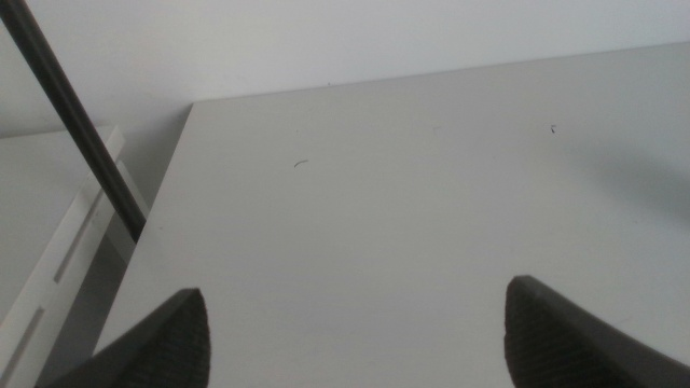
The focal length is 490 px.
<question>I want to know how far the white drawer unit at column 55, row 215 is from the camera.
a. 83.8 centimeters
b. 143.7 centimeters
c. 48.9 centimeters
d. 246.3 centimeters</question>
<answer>c.</answer>
